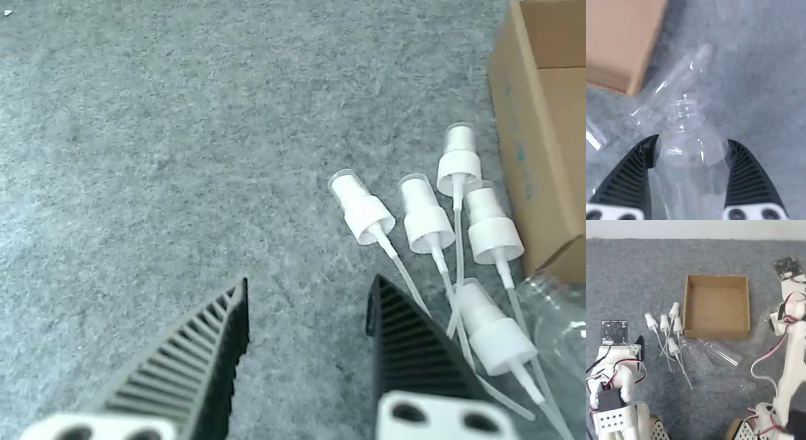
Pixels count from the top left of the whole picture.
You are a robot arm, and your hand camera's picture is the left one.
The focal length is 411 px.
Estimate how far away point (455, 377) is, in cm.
8.6
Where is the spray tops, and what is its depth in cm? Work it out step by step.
Location: (430, 221)
Endpoints: (404, 219), (444, 210)
Apparent span = sqrt((444 - 404)^2 + (219 - 210)^2) = 41 px
True span ≈ 1.9 cm
Distance from the camera = focal length * true span / apparent span = 411 * 1.9 / 41 = 19.0 cm
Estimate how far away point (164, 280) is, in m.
0.217
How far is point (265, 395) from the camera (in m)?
0.188
